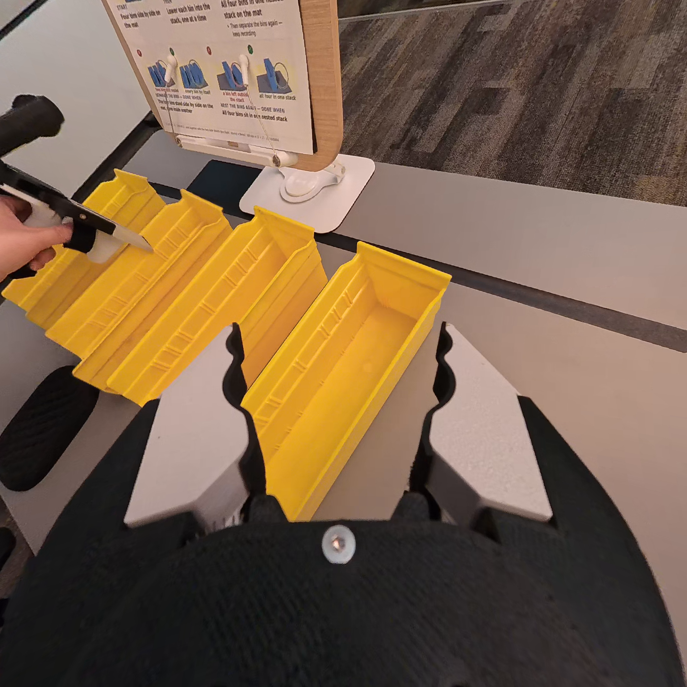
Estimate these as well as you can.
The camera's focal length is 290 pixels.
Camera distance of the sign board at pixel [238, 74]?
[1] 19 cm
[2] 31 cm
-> 2
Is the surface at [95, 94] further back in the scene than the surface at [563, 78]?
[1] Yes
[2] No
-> 1
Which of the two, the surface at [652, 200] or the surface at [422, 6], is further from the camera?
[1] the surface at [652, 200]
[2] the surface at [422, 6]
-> 2
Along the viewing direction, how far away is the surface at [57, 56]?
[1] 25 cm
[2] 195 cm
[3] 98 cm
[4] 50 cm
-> 2
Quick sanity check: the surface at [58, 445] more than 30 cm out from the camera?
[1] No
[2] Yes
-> 2
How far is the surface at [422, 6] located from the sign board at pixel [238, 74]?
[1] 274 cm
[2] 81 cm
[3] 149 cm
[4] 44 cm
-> 1
